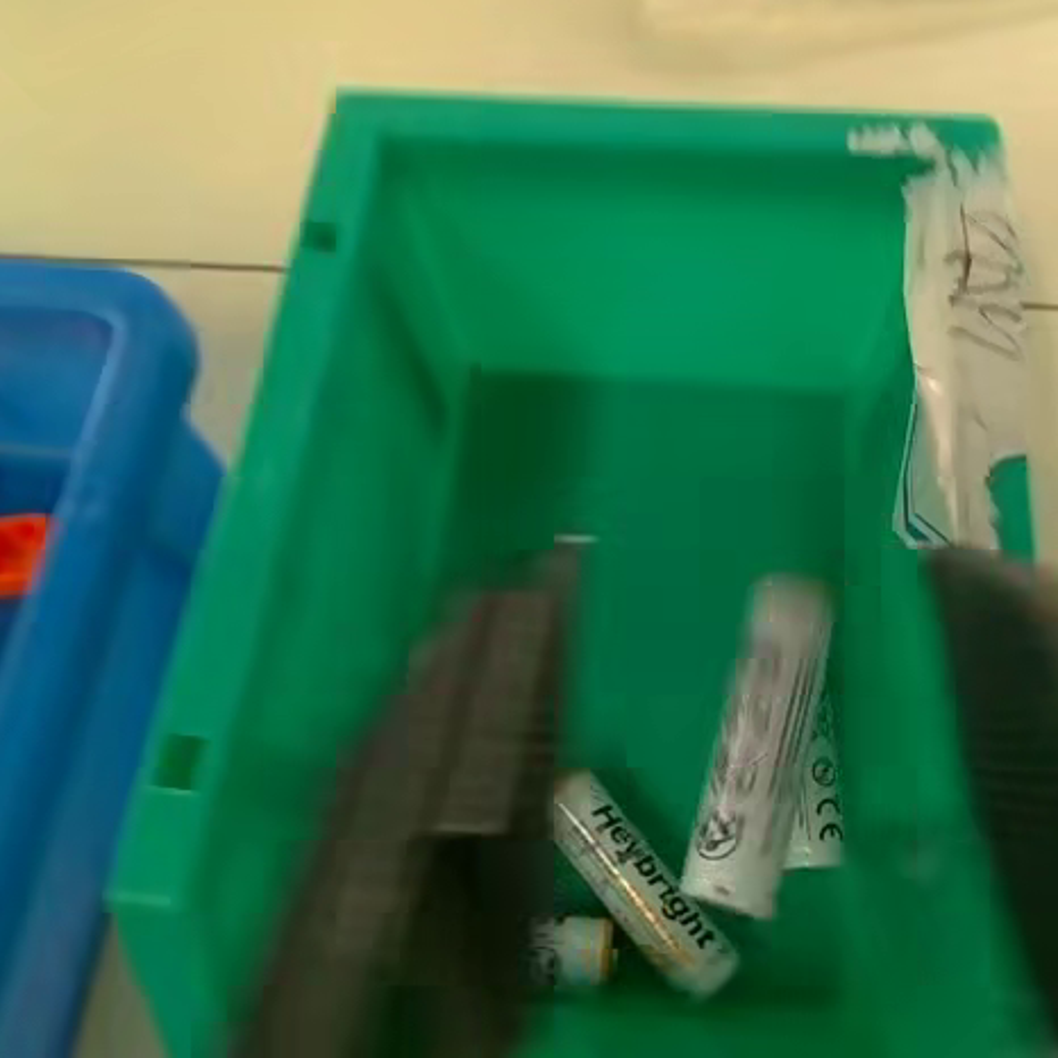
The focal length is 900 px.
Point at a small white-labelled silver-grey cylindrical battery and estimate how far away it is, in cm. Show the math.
Position in the image: (750, 798)
Opposite edges: (726, 905), (799, 580)
Size in pixels = √((799 − 726)² + (905 − 580)²) = 333 px
True size ≈ 8.0 cm
Depth = focal length × true size ÷ size in pixels = 900 × 8.0 ÷ 333 = 21.6 cm
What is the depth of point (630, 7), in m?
0.339
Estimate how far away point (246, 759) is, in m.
0.141
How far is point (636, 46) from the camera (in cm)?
33.0
